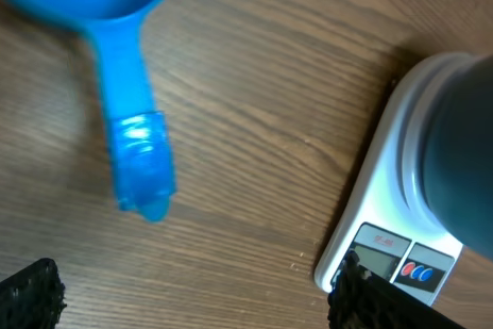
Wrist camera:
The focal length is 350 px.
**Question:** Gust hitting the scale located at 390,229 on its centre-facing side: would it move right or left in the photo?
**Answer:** Right

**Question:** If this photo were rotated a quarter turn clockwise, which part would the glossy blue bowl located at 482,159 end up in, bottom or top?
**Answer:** Bottom

